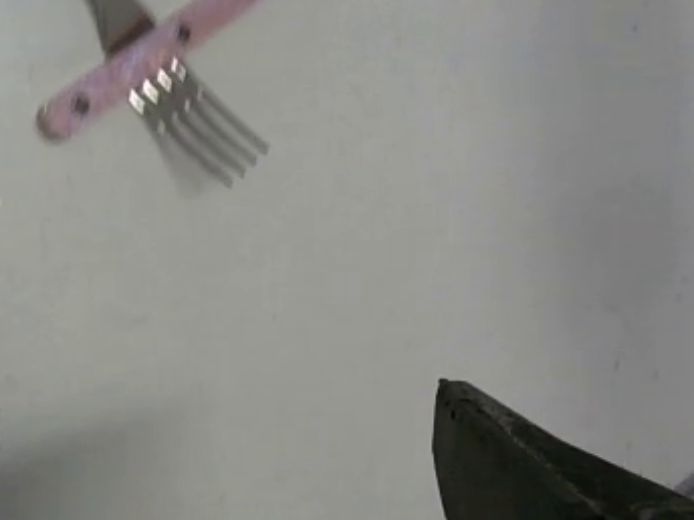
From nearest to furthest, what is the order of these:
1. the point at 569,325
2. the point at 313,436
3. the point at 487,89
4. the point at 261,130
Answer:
the point at 261,130
the point at 313,436
the point at 487,89
the point at 569,325

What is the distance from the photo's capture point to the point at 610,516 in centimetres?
8.5

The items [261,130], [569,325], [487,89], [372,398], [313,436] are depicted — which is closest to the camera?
[261,130]

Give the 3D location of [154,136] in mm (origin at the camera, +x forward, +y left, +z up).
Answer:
(265, 65, 42)

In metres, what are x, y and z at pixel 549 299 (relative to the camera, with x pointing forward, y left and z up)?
(0.437, -0.106, -0.021)

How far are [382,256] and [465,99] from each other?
0.089 metres

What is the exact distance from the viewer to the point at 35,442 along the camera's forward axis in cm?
23.8

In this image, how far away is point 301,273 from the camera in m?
0.314

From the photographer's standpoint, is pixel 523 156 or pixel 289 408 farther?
pixel 523 156

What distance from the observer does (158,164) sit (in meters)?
0.266

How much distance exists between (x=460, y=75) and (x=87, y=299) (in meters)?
0.210

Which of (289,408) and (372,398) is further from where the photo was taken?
(372,398)

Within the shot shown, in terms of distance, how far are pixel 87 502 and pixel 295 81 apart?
173 mm

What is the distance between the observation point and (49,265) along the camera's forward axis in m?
0.240

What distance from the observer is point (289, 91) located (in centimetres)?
30.6

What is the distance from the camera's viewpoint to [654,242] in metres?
0.516

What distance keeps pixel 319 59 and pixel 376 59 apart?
0.105 feet

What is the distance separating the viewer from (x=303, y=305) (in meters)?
0.315

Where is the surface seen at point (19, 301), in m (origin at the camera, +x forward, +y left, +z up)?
(0.233, 0.101, -0.012)

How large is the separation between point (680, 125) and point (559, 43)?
14.2 cm

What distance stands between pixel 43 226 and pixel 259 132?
0.304 ft

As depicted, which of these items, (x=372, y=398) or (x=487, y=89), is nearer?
(x=372, y=398)

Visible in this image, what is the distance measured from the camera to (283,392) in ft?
1.015
